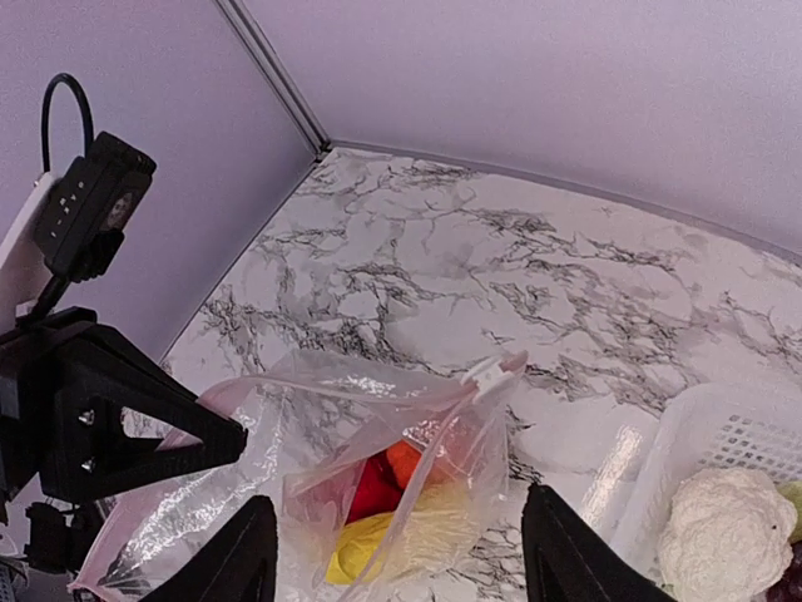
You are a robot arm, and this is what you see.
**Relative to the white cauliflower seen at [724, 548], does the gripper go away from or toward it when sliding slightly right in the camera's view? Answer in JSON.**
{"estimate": "toward"}

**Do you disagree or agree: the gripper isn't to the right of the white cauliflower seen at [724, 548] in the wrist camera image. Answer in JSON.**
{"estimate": "agree"}

